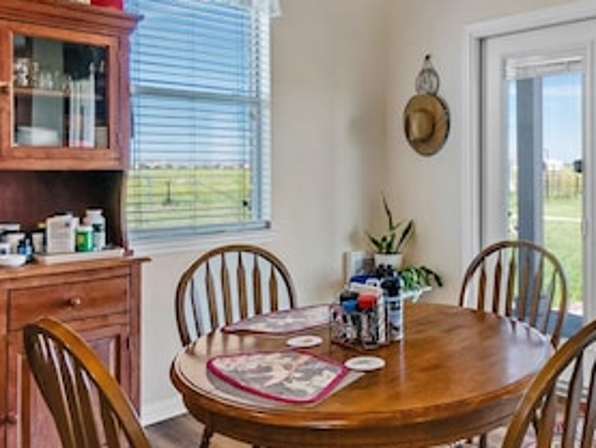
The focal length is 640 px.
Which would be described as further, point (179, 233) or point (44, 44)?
point (179, 233)

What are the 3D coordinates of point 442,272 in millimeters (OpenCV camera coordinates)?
(890, 293, 3821)

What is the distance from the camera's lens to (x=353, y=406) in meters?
1.43

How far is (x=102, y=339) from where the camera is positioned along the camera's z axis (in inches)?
106

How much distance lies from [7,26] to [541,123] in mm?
2474

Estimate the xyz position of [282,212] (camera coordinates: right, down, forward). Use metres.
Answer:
(-0.06, -0.08, 3.71)

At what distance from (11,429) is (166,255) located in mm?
1060

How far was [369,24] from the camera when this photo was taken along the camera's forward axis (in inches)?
157

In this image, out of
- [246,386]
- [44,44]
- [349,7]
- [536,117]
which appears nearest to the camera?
[246,386]

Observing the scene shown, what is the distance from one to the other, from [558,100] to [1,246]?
2607mm

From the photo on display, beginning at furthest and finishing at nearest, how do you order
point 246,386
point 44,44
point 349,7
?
1. point 349,7
2. point 44,44
3. point 246,386

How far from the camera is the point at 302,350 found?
6.13ft

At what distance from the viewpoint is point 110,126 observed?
2.79 meters

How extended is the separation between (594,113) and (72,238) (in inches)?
96.4

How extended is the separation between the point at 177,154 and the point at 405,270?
1506 millimetres

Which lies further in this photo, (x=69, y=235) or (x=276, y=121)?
(x=276, y=121)

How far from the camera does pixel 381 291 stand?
1.87 m

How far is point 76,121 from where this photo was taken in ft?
9.05

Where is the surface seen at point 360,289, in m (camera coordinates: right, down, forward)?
(0.20, 0.19, 1.91)

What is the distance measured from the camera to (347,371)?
5.43ft

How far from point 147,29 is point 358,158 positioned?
4.70 feet

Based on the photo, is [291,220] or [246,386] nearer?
[246,386]

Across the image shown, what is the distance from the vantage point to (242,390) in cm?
157
